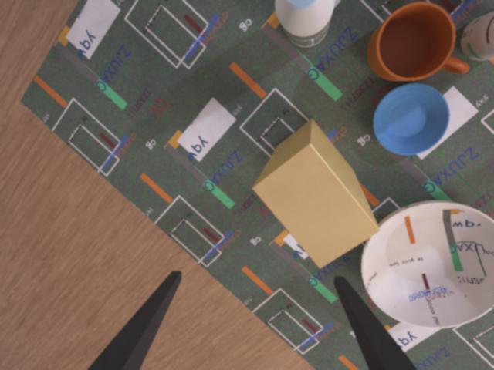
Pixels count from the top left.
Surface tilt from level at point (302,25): 66°
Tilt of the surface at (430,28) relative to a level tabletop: 89°
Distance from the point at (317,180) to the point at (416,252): 12.7 inches
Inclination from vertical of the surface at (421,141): 49°
